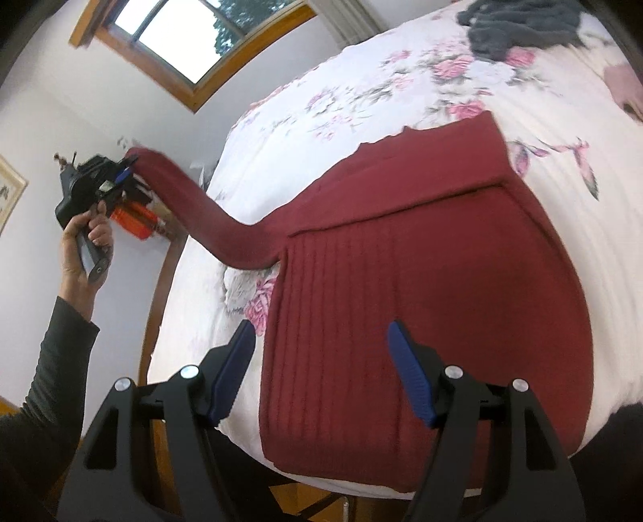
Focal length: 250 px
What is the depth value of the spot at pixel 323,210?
roughly 47.5 cm
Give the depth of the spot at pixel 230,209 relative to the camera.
roughly 79.2 cm
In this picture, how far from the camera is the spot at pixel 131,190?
roughly 162.2 cm
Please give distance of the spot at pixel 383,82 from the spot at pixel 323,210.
roughly 54.4 cm
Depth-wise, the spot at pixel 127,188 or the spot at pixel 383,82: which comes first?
the spot at pixel 383,82
